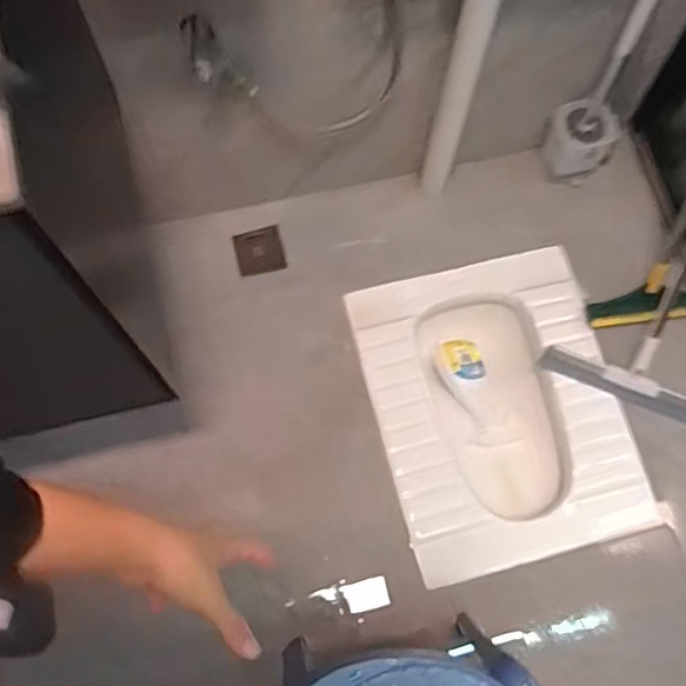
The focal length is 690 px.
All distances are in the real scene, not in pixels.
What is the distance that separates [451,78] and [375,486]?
2.262 ft

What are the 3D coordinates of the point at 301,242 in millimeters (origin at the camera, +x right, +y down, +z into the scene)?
(-74, -187, 1348)

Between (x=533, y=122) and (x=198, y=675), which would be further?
(x=533, y=122)

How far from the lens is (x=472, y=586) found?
1116 millimetres

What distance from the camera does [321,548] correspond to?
117.9 centimetres

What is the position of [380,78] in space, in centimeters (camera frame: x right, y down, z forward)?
(6.3, -41.4, 112.6)

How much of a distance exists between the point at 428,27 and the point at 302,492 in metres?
0.781

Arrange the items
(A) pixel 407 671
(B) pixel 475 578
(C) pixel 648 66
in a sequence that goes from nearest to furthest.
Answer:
(A) pixel 407 671, (B) pixel 475 578, (C) pixel 648 66

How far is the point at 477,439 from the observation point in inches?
51.34

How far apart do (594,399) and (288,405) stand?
56.3cm

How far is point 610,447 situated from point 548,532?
0.193m

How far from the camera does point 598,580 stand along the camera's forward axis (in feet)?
3.648

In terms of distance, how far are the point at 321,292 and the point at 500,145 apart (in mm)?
462

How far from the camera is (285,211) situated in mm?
1355

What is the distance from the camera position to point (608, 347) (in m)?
1.237

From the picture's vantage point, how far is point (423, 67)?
3.640 ft

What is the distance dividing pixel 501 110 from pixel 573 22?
0.223m

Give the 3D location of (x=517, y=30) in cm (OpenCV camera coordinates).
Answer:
(27.8, -48.9, 111.4)

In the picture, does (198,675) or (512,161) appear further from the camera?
(512,161)

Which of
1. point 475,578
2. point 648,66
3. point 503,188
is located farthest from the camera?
point 503,188

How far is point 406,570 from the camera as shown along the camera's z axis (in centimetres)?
113.5

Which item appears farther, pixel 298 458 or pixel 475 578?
pixel 298 458

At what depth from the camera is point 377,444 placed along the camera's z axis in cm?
122.7
